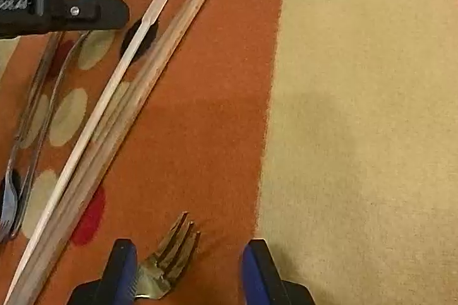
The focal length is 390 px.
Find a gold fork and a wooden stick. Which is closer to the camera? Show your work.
Gold fork: at (159, 273), depth: about 14.0 cm
Wooden stick: at (22, 296), depth: about 17.4 cm
Comparison: 14.0 < 17.4
Answer: gold fork
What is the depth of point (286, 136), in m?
0.141
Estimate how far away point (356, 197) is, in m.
0.116
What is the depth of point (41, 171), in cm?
21.9
